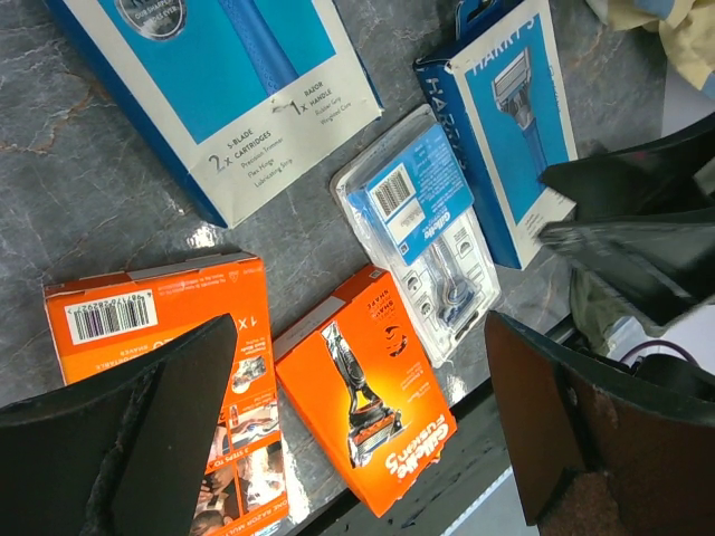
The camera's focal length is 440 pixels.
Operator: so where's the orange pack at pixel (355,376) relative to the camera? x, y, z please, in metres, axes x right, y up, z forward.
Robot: [-0.005, -0.073, 0.299]
